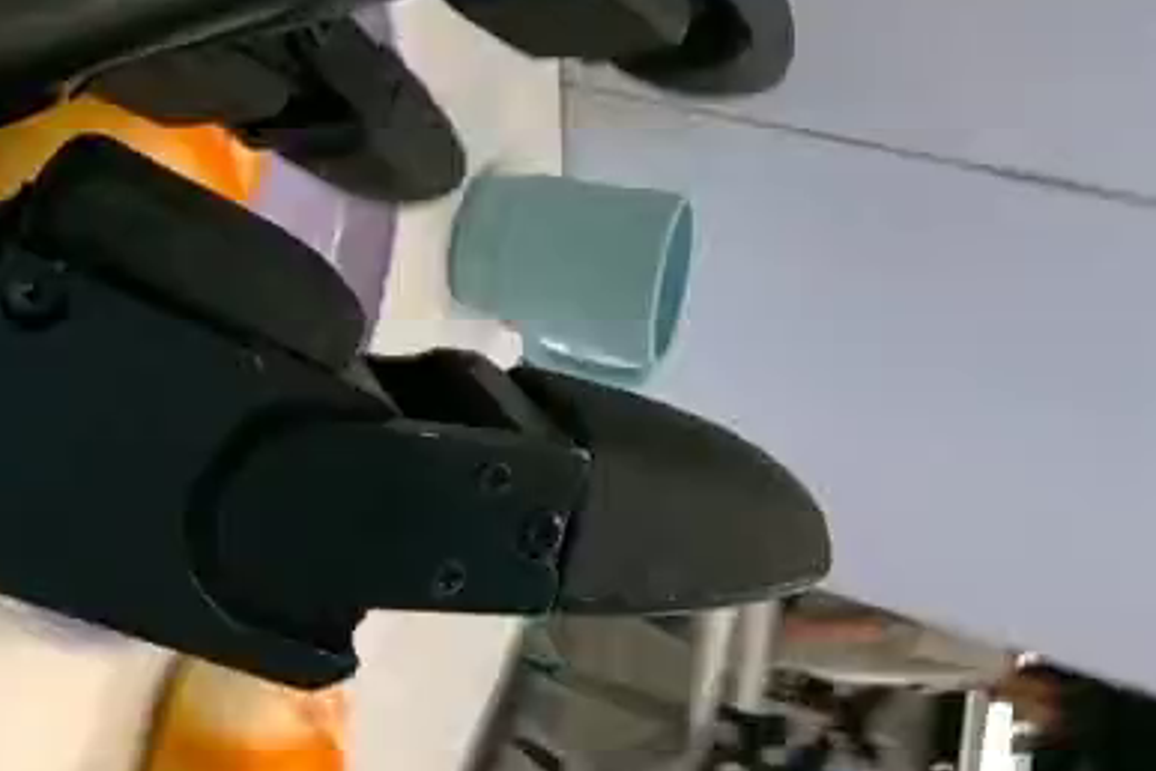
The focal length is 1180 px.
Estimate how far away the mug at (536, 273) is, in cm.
50.4
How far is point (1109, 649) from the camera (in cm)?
65.0
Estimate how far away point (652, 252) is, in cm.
46.9
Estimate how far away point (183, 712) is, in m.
0.34
